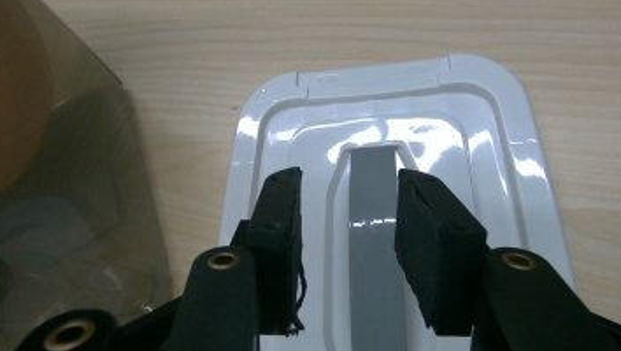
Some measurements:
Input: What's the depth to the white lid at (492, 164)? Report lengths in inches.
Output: 7.7 inches
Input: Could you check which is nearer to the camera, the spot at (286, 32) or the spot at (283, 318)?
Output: The spot at (283, 318)
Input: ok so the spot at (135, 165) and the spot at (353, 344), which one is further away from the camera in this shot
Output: The spot at (135, 165)
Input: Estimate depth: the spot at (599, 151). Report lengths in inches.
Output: 7.6 inches
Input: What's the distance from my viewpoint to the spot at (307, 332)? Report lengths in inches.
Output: 7.3 inches
